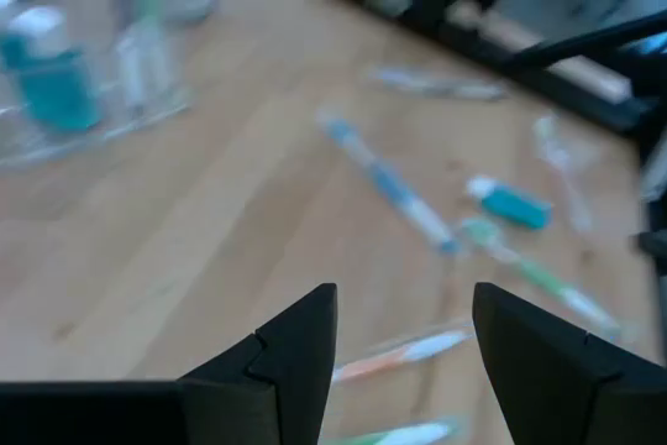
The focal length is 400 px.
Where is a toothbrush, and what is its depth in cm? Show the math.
Location: (482, 233)
Edges: (466, 220), (620, 334)
Size in pixels = √((620 - 466)² + (334 - 220)²) = 192 px
Real size ≈ 18.2 cm
Distance from the camera = focal length · real size / size in pixels = 400 · 18.2 / 192 = 37.9 cm
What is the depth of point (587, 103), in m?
0.574
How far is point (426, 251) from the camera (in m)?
0.368
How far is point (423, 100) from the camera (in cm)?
49.0
